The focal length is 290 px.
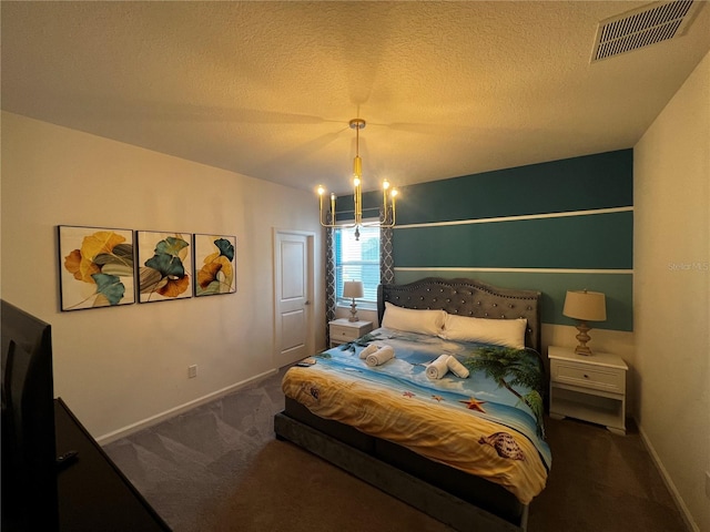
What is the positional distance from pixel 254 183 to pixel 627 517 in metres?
4.31

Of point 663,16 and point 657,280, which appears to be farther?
point 657,280

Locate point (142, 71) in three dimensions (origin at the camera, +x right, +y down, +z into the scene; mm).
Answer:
(-1180, -1082, 1593)

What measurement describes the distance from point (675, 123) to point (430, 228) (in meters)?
2.29

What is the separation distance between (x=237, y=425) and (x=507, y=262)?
333cm

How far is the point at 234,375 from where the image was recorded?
343 cm

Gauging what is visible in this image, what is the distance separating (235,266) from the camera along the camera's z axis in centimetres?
344

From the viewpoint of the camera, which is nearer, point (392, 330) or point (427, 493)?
point (427, 493)

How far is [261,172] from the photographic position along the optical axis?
3.42 meters

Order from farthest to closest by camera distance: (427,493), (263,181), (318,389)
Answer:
1. (263,181)
2. (318,389)
3. (427,493)

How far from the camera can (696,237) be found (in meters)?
1.66

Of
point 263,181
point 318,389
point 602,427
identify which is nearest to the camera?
point 318,389

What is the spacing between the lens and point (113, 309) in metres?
2.49

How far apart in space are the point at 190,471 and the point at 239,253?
2.16m

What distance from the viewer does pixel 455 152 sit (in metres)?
2.84

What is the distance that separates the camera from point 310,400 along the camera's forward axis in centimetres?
219

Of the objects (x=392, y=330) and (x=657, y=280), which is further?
(x=392, y=330)

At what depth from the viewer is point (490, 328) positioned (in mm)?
3010

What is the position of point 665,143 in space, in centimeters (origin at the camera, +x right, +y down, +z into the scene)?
(221, -87, 204)

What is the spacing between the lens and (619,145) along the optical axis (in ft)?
8.77

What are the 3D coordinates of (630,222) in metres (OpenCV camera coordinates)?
(2.66, -0.42, 2.77)

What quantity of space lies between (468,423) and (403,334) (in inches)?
68.7

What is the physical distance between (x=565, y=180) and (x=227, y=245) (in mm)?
3761
